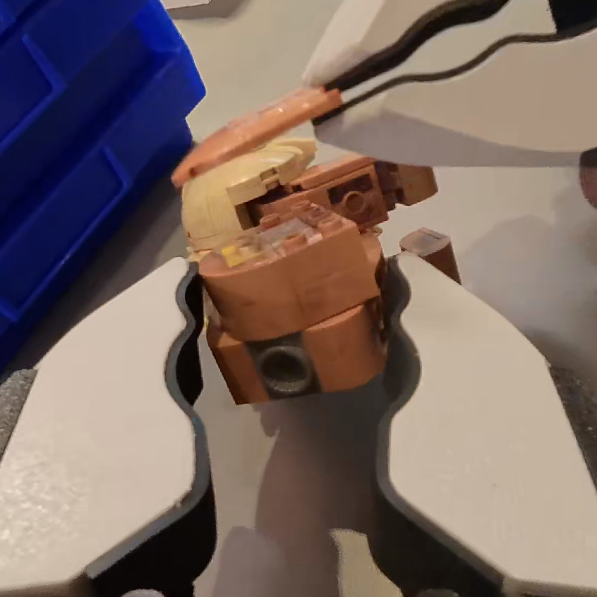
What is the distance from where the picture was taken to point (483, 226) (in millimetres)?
217

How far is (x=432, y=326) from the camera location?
4.02 inches

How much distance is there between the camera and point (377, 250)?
129mm

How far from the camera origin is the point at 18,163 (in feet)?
0.715

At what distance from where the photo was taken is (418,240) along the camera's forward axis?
158mm

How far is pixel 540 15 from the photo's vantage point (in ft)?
0.919

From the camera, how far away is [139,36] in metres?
0.252

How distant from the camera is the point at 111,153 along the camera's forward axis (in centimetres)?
23.9

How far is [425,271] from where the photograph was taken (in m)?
0.118
